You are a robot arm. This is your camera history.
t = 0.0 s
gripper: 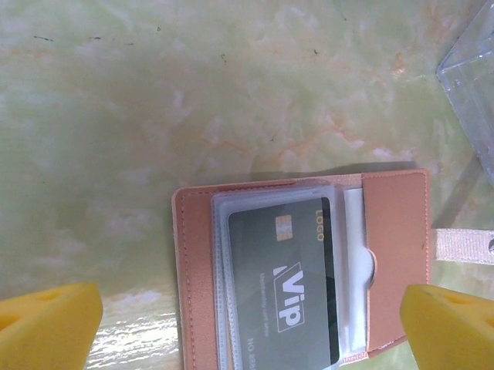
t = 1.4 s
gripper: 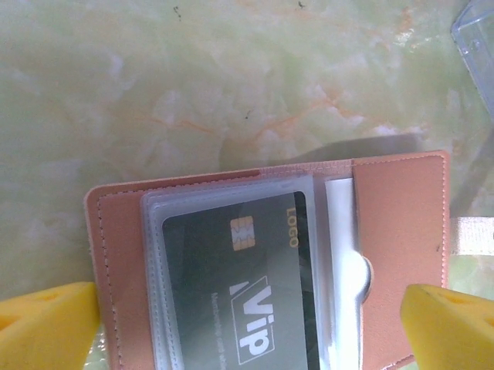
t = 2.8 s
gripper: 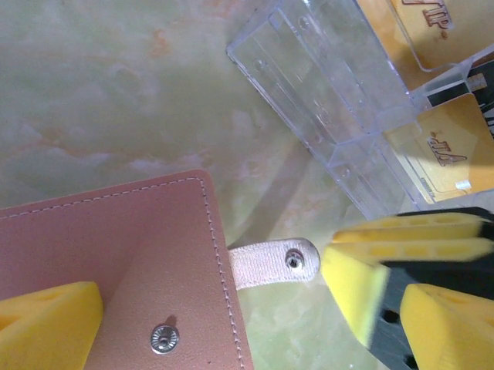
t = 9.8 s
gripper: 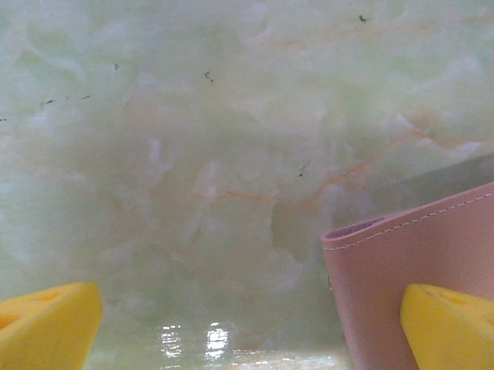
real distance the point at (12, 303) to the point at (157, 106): 6 cm
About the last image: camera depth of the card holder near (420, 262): 9 cm
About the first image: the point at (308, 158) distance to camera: 16 cm
